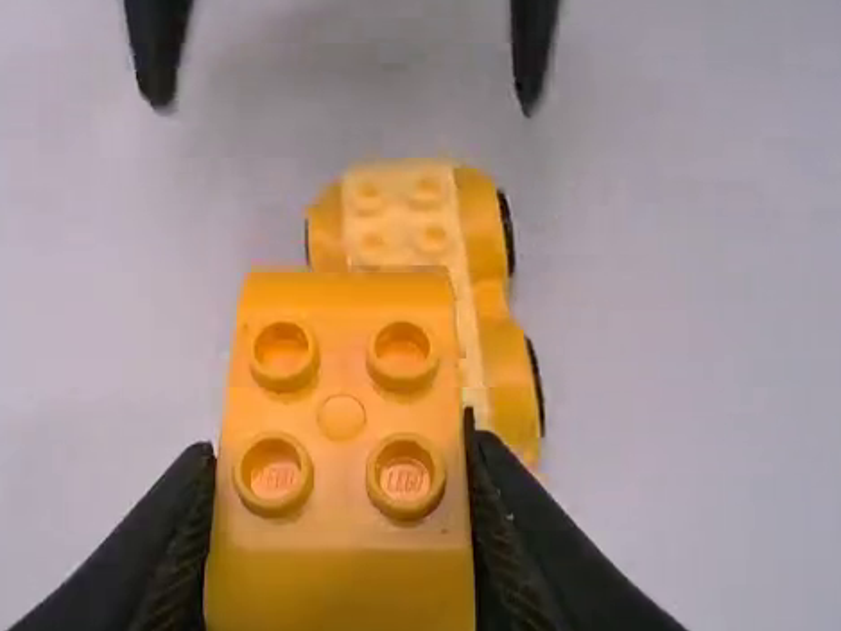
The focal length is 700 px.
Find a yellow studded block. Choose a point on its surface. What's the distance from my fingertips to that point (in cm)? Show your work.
Where the fingertips would meet: pixel (341, 476), depth ≈ 9.5 cm
Yellow studded block: pixel (341, 533), depth ≈ 8.3 cm
Ahead = object depth - fingertip depth = 8.3 - 9.5 = -1.2 cm
Right of the fingertips ≈ 0.0 cm
Down from the fingertips ≈ 0.3 cm
Total distance = √(ahead² + right² + down²) = √((-1.2)² + 0.0² + 0.3²) = 1.2 cm
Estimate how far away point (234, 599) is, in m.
0.08
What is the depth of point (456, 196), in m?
0.19
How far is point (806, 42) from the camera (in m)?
0.25
